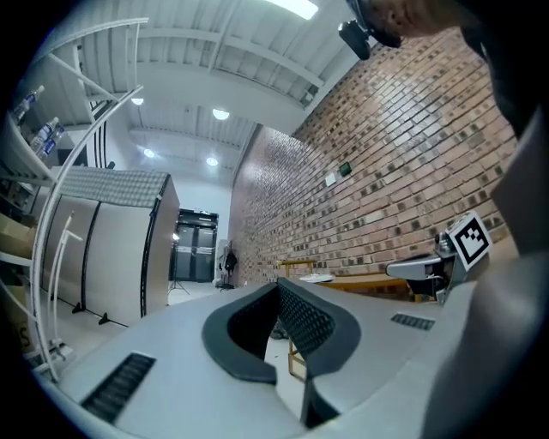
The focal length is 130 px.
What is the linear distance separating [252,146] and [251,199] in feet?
7.154

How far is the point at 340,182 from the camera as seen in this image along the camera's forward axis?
92.4 cm

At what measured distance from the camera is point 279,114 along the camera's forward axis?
1.422 metres

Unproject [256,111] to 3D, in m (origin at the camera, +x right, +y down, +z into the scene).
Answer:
(-0.248, -1.337, 1.362)

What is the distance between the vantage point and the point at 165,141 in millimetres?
4284

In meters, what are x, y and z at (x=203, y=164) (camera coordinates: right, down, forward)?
(-3.837, -2.809, 6.130)

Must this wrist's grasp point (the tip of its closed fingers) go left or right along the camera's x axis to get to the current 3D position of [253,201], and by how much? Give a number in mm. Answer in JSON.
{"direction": "left", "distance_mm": 503}

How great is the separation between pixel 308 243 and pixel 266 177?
64.32 inches

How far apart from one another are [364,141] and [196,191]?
21.845 feet

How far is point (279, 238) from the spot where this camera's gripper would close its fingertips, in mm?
1548

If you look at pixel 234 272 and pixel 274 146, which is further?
pixel 234 272

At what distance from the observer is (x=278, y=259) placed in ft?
5.217

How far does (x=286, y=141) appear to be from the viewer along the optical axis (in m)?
1.850

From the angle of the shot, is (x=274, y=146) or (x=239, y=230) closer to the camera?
(x=274, y=146)

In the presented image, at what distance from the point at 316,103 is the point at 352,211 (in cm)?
141.5

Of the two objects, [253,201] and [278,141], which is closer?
[278,141]

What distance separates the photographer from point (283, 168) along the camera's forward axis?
1803mm

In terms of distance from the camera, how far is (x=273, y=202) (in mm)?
1947

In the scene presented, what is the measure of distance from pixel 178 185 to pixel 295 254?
650.9 cm

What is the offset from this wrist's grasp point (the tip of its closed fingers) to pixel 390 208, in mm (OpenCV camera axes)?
(639, -98, 479)

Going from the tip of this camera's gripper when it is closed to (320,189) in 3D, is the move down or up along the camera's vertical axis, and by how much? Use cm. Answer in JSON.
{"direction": "up", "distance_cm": 30.3}

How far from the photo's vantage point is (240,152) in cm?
528.6

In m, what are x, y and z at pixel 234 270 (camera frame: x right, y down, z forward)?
(-1.251, 1.645, 3.685)

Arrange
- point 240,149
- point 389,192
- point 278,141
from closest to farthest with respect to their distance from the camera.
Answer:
point 389,192 → point 278,141 → point 240,149

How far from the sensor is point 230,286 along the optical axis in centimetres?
337.3

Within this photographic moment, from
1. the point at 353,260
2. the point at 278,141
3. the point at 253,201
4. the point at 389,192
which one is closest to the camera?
the point at 389,192

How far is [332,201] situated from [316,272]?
0.594 meters
